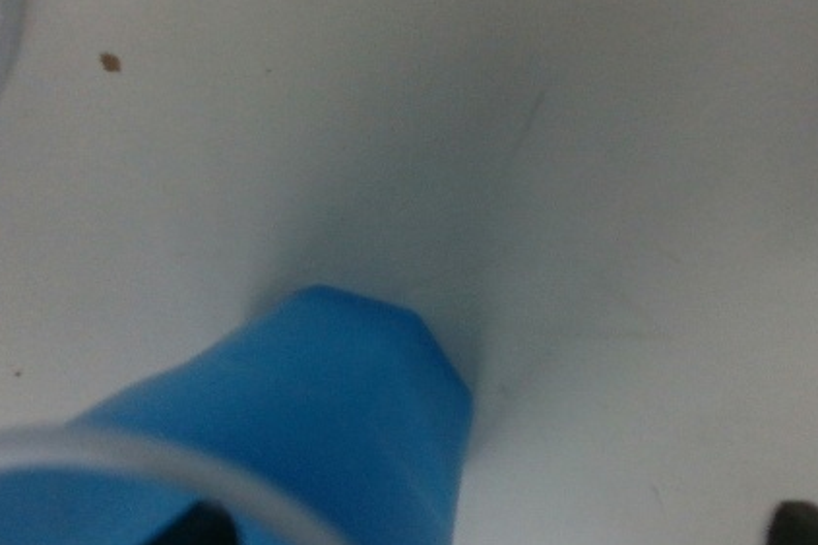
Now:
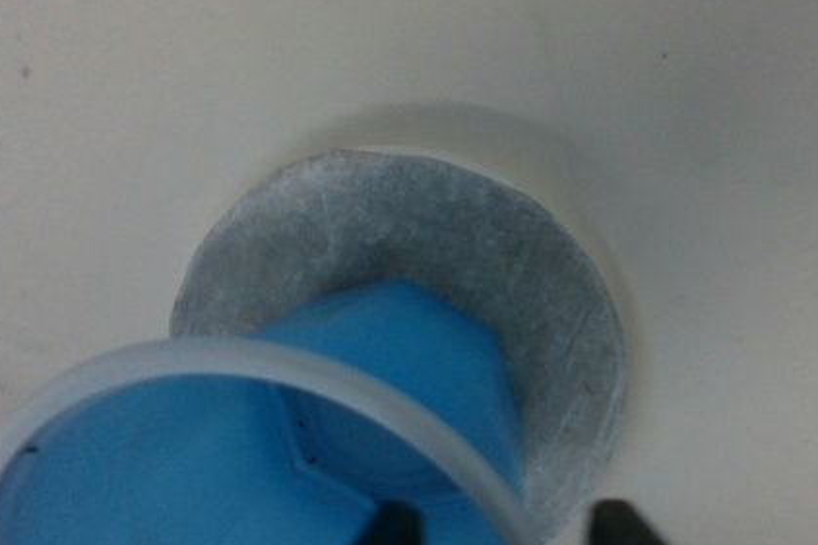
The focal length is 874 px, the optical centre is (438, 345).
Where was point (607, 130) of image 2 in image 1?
out of view
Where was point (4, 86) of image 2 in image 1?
out of view
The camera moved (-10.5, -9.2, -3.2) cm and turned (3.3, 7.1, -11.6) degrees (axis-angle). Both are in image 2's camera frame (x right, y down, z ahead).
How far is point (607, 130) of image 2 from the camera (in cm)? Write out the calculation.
Match in image 1: out of view, so can't triangulate
Depth: about 15.2 cm
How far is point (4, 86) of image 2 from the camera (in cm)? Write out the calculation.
Match in image 1: out of view, so can't triangulate
Depth: about 16.7 cm
